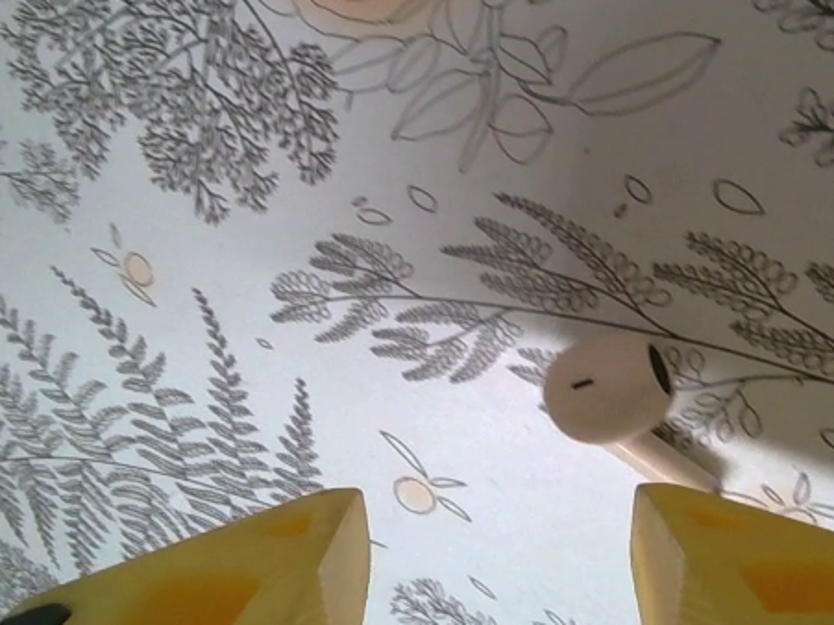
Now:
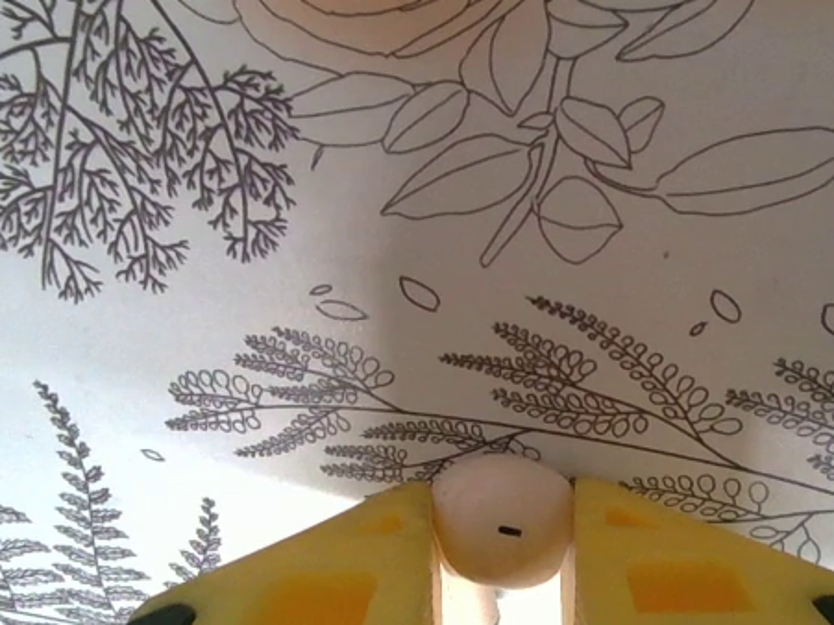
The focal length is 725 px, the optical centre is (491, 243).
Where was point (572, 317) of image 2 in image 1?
[527, 208]
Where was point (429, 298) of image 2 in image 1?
[429, 201]
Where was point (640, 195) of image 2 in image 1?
[561, 103]
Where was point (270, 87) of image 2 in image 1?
[318, 55]
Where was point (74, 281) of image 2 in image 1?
[213, 210]
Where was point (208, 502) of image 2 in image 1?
[300, 382]
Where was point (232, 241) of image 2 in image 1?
[303, 169]
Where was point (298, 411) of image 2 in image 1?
[352, 301]
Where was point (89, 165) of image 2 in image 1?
[219, 124]
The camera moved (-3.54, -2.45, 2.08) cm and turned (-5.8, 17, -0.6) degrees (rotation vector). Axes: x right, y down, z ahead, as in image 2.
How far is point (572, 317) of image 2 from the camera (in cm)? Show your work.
In image 1: (527, 208)
Lens distortion: small
Without the rotation = (527, 208) rotated by (5.8, -17, 0.6) degrees = (308, 130)
Parallax in x = 308 - 572 = -264 px
Pixels from centre = 308 - 491 = -183 px
Depth = (focal length * move right - pixels from centre * move ahead) / parallax = (725 * (-3.54) - (-183) * 2.08) / (-264) = (-2566.5 - (-380.64)) / (-264) = -2185.86 / (-264) = 8.3 cm
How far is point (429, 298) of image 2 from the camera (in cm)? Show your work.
In image 1: (429, 201)
Lens distortion: small
Without the rotation = (429, 201) rotated by (5.8, -17, 0.6) degrees = (198, 118)
Parallax in x = 198 - 429 = -231 px
Pixels from centre = 198 - 491 = -293 px
Depth = (focal length * move right - pixels from centre * move ahead) / parallax = (725 * (-3.54) - (-293) * 2.08) / (-231) = (-2566.5 - (-609.44)) / (-231) = -1957.06 / (-231) = 8.5 cm
